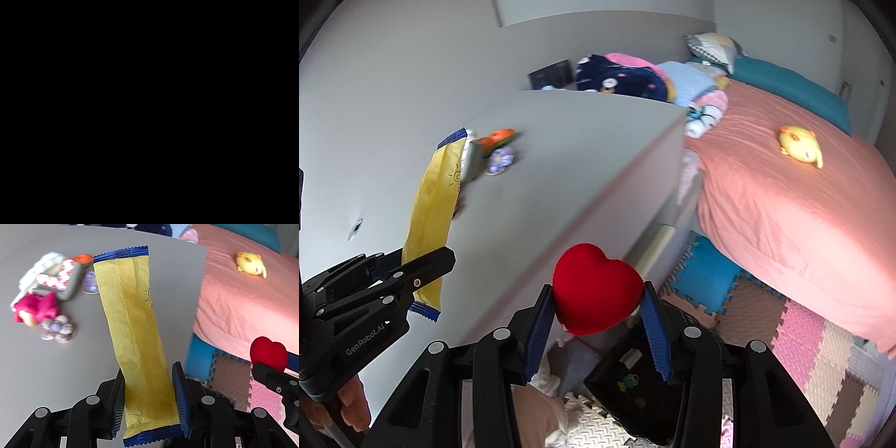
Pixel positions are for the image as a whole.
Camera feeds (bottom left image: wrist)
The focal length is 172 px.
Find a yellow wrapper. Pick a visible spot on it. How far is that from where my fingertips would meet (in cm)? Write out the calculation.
Where the fingertips would meet: at (151, 374), depth ≈ 13.1 cm
Yellow wrapper: at (134, 318), depth ≈ 10.7 cm
Forward = object depth - fingertip depth = 10.7 - 13.1 = -2.4 cm
Right of the fingertips ≈ -1.0 cm
Down from the fingertips ≈ -4.2 cm
Total distance = sqrt(forward^2 + right^2 + down^2) = sqrt((-2.4)^2 + (-1.0)^2 + (-4.2)^2) = 4.9 cm
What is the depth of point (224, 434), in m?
0.052
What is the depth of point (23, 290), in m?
0.193
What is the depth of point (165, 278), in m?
0.279
